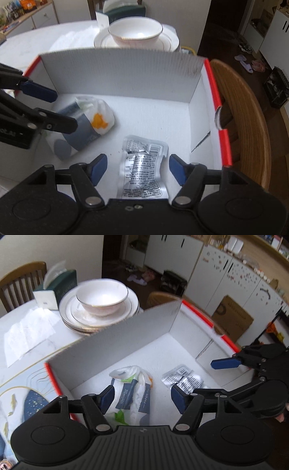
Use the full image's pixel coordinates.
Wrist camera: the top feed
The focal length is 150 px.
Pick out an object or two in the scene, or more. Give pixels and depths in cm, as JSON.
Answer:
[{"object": "dark floor", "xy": [233, 49], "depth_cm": 182.1}]

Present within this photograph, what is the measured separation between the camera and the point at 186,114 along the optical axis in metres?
0.274

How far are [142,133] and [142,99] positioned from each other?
0.072 metres

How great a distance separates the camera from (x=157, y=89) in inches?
10.37

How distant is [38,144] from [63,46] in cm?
32.8

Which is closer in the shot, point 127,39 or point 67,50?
point 67,50

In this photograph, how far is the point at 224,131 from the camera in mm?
137

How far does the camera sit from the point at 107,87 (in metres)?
0.270

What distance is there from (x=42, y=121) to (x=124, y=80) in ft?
0.557

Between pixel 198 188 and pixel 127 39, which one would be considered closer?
pixel 198 188

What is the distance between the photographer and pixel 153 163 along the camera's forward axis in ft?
0.670

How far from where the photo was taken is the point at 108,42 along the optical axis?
0.333 m

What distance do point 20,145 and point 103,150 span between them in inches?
6.10

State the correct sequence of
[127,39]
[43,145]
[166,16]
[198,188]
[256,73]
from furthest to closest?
[256,73] > [166,16] > [127,39] > [43,145] > [198,188]

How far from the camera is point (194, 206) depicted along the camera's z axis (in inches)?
2.08

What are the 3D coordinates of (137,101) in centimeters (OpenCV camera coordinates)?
(-1.3, -3.1, 28.4)

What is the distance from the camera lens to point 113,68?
233mm

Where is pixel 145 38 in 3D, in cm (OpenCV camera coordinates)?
(0.3, -14.8, 25.8)
